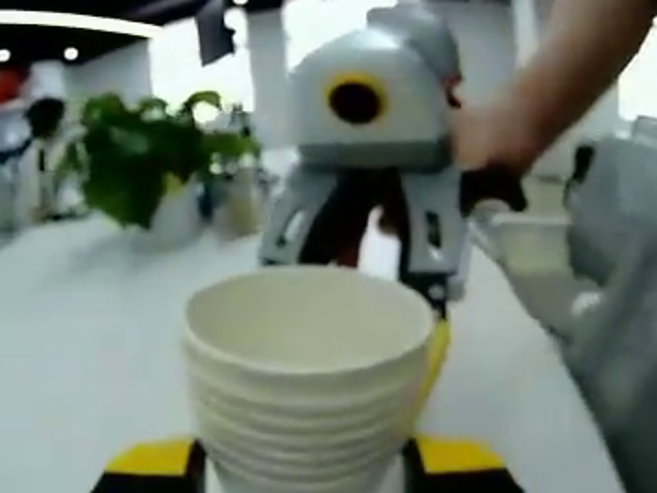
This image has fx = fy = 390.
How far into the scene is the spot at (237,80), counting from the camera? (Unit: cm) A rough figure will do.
497 centimetres
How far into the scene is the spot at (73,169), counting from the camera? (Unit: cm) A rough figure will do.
57 centimetres
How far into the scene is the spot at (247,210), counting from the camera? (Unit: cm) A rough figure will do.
71 centimetres
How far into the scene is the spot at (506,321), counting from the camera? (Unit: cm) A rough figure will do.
39 centimetres
